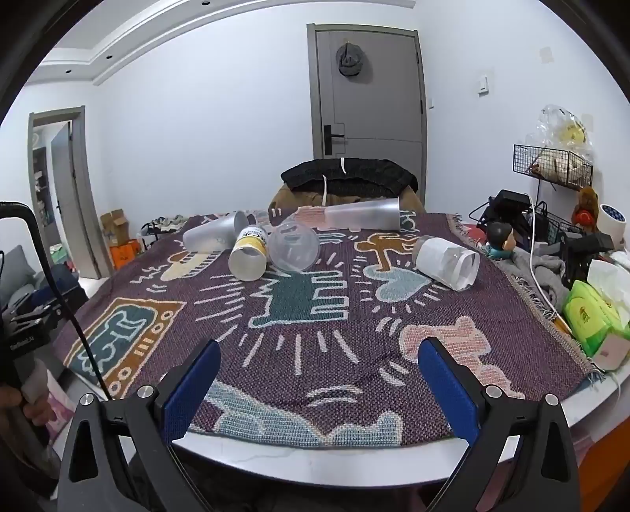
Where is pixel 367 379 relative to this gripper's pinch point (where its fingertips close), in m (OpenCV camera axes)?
(0.046, 0.068, 0.085)

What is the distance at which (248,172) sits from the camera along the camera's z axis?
1.78m

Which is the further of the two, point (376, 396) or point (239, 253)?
point (239, 253)

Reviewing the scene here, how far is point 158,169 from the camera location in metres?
1.75

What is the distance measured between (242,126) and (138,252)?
5.411 ft

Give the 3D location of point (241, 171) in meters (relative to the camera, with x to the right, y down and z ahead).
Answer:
(-0.620, -0.800, 1.779)

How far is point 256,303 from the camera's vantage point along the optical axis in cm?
33.7

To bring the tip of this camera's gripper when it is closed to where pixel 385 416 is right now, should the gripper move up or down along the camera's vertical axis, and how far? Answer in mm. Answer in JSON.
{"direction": "down", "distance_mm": 88}

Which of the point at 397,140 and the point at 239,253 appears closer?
the point at 239,253

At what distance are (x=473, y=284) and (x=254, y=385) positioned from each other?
0.35m

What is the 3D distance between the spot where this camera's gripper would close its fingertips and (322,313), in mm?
181

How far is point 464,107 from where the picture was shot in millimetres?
930

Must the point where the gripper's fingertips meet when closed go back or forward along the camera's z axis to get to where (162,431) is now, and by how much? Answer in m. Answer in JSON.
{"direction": "back", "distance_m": 0.077}

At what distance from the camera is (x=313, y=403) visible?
0.19 metres

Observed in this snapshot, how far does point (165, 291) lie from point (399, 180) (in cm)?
73.0

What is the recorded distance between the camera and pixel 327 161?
2.823ft

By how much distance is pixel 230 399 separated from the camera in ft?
0.65

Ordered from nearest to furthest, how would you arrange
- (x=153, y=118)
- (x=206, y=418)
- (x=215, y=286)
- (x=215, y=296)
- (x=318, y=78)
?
(x=206, y=418)
(x=215, y=296)
(x=215, y=286)
(x=318, y=78)
(x=153, y=118)

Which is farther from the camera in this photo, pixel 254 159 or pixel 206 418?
pixel 254 159

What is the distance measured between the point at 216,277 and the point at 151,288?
141 mm

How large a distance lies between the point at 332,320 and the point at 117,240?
2.73m

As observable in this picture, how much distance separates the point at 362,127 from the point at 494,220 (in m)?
1.45

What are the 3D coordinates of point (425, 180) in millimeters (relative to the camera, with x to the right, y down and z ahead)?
(856, -721, 1730)

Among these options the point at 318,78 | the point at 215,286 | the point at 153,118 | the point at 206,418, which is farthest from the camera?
the point at 153,118

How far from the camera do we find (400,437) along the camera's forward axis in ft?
0.51

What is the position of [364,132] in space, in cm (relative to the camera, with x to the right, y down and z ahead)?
(34.7, -103.9, 159.5)

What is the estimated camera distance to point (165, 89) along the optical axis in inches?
54.44
